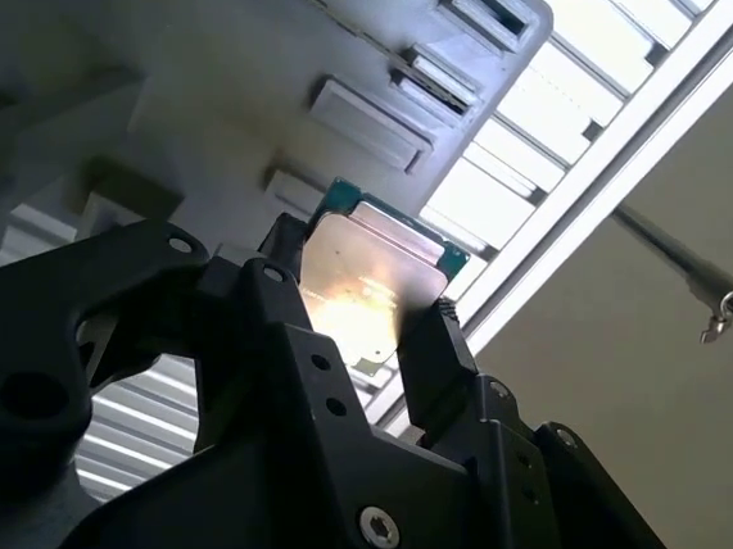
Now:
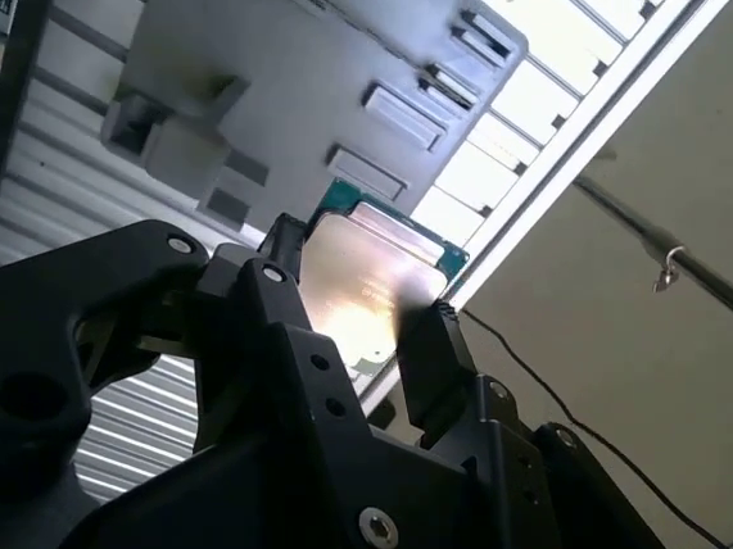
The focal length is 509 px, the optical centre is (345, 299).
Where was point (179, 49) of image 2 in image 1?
[34, 23]
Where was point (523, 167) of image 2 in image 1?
[542, 194]
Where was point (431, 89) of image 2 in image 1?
[408, 83]
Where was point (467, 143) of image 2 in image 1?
[464, 160]
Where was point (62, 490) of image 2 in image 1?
on the gripper
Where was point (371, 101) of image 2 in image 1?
[320, 101]
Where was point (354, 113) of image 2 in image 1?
[297, 118]
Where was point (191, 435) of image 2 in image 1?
hidden
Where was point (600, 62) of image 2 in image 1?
[656, 46]
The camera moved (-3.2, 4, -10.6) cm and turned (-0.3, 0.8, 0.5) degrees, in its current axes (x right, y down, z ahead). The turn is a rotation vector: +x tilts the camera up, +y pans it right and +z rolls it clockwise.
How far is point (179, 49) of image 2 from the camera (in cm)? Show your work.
Match in image 1: (34, 23)
Lens distortion: small
Corrected for the turn = (34, 23) rotated by (0.3, -0.8, -0.5) degrees = (21, 20)
Shift in x = 21 - 179 = -158 px
Pixels from centre = 21 - 345 = -324 px
Depth = (focal length · move right - pixels from centre · move ahead) / shift = (509 · (-3.2) - (-324) · (-10.6)) / (-158) = (-1628.8 - 3434.4) / (-158) = -5063.2 / (-158) = 32.0 cm
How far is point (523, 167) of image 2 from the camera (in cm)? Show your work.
Match in image 1: (542, 194)
Lens distortion: small
Corrected for the turn = (542, 194) rotated by (0.3, -0.8, -0.5) degrees = (533, 190)
Shift in y = 190 - 167 = 23 px
Pixels from centre = 190 - 299 = -109 px
Depth = (focal length · move down - pixels from centre · move ahead) / shift = (509 · 4 - (-109) · (-10.6)) / 23 = (2036 - 1155.4) / 23 = 880.6 / 23 = 38.3 cm
